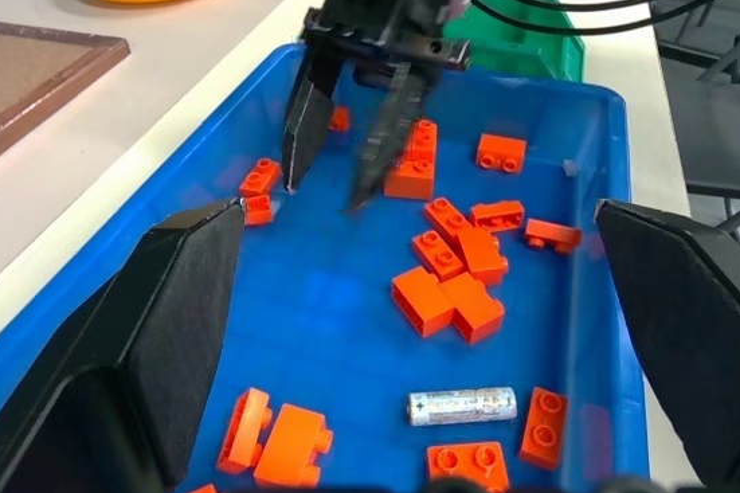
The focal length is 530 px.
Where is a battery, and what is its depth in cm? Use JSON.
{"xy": [462, 405], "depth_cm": 22.6}
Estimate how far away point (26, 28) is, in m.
0.505
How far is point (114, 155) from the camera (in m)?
0.385
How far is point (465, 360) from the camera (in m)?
0.254
